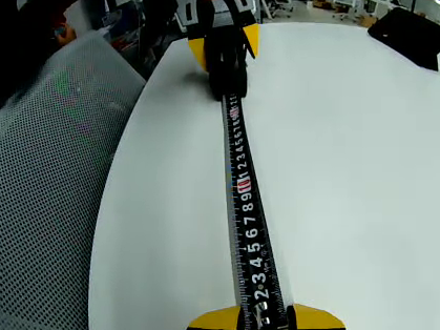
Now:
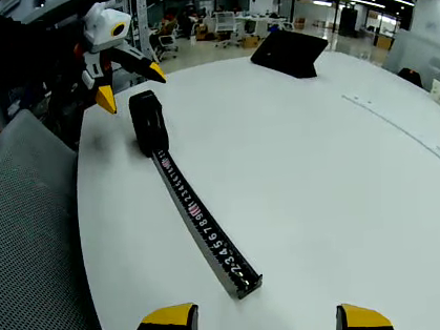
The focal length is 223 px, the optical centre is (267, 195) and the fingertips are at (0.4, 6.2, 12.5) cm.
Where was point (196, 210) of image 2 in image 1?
[246, 187]
